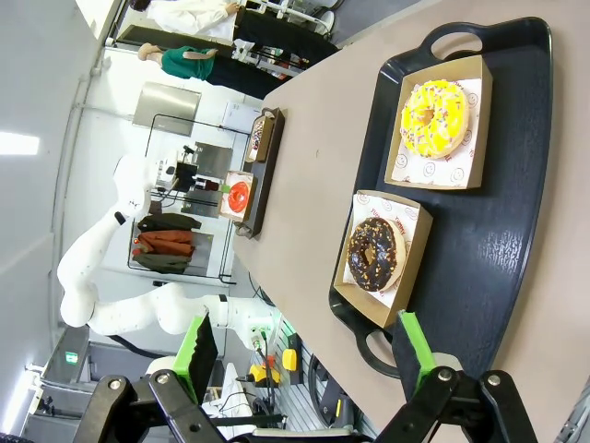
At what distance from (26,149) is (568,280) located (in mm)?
3449

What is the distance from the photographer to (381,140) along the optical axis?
1.519 feet

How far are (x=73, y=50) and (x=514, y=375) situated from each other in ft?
13.487

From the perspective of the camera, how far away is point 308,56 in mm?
2341

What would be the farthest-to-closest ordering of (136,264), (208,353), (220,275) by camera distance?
(220,275), (136,264), (208,353)

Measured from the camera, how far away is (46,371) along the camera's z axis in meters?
2.653

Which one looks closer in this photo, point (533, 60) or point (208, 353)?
point (208, 353)

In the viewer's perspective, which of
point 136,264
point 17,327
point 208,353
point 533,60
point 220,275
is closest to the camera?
point 208,353

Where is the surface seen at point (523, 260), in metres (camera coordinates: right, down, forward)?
(0.196, 0.027, 0.242)

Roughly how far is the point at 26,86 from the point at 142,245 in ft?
7.893

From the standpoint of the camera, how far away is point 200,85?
416.5 centimetres

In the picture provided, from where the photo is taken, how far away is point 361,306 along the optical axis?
0.419m

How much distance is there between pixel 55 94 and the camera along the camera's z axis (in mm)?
2599

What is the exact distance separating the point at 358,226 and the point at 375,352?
0.165 m

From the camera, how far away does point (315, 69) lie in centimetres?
76.6

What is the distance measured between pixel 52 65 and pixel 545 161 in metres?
3.628

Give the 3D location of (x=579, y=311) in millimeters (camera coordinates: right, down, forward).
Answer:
(224, 64, 190)

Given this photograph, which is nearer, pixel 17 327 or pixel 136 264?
pixel 17 327

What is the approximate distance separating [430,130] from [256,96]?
9.469 ft

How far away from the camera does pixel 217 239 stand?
14.838ft

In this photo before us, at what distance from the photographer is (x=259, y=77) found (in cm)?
280.5

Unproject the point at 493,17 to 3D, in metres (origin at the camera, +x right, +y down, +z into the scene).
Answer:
(0.234, -0.251, 0.288)
